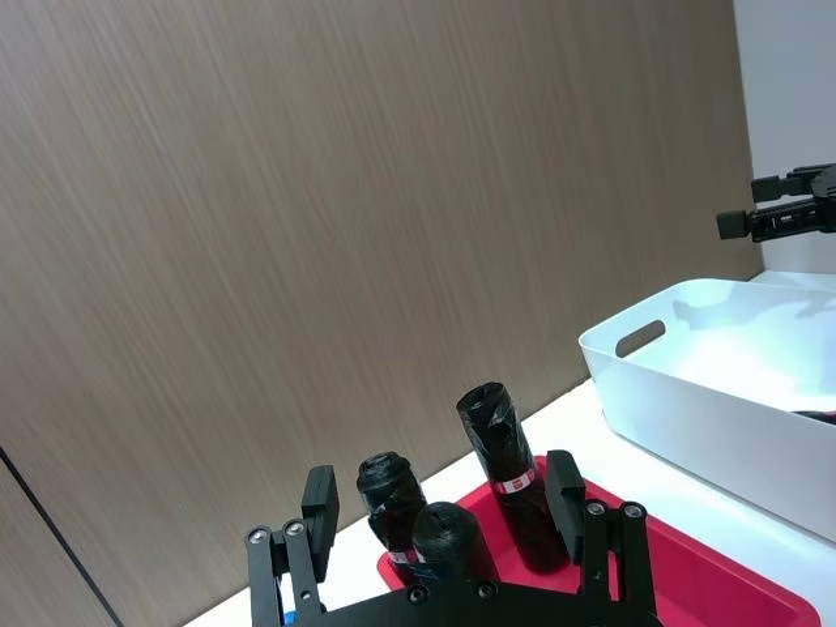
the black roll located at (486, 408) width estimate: 3.8 centimetres
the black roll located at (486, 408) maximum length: 16.1 centimetres
